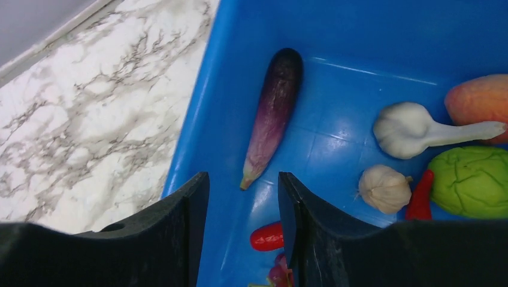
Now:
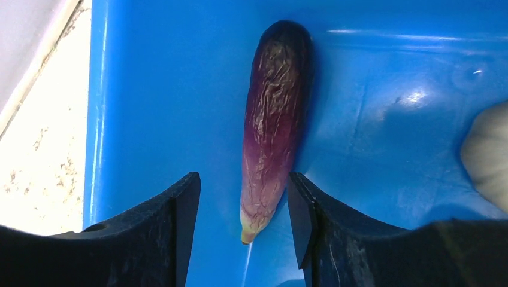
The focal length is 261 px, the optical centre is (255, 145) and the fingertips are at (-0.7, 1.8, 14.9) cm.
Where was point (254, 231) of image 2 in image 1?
[252, 178]
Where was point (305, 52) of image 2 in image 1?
[300, 67]
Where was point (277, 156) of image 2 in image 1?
[278, 124]
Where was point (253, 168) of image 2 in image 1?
[262, 130]
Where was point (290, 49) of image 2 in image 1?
[292, 63]
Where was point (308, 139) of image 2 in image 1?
[293, 119]
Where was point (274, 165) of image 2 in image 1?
[277, 128]
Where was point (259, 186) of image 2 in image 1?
[264, 142]
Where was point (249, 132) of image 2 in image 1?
[263, 106]
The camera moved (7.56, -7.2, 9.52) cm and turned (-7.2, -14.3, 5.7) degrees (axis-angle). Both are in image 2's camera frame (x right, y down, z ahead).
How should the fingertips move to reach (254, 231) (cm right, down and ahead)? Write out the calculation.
Match in image 1: (252, 178)
Lens distortion: small
With the camera's turn undone = (252, 178) rotated by (7.2, 14.3, -5.7) degrees = (320, 142)
Shift in y = 142 - 231 = -89 px
Pixels from centre = 142 - 145 = -3 px
Depth = (focal length · move down - pixels from centre · move ahead) / shift = (261 · (-7.2) - (-3) · 9.52) / (-89) = (-1879.2 - (-28.56)) / (-89) = -1850.64 / (-89) = 20.8 cm
Right of the camera = (x - centre x) · depth / focal length = (254 - 255) · 20.8 / 261 = -0.1 cm
Down from the camera = (y - centre y) · depth / focal length = (231 - 145) · 20.8 / 261 = 6.9 cm
From the fingertips = (right, down, depth) - fingertips = (-0.1, 6.9, 20.8) - (-0.7, 1.8, 14.9) = (0.6, 5.1, 5.9) cm
If I closed now, would that point be between the fingertips? no
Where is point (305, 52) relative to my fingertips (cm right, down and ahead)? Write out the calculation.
Match in image 1: (300, 67)
Lens distortion: small
With the camera's turn undone = (300, 67) rotated by (7.2, 14.3, -5.7) degrees = (365, 14)
Shift in x = 365 - 305 = 60 px
Pixels from centre = 365 - 255 = 110 px
Depth = (focal length · move right - pixels from centre · move ahead) / shift = (261 · 7.56 - 110 · 9.52) / 60 = (1973.16 - 1047.2) / 60 = 925.96 / 60 = 15.4 cm
Right of the camera = (x - centre x) · depth / focal length = (305 - 255) · 15.4 / 261 = 3.0 cm
Down from the camera = (y - centre y) · depth / focal length = (52 - 145) · 15.4 / 261 = -5.5 cm
From the fingertips = (right, down, depth) - fingertips = (3.0, -5.5, 15.4) - (-0.7, 1.8, 14.9) = (3.7, -7.3, 0.5) cm
If I closed now, would that point be between the fingertips? no
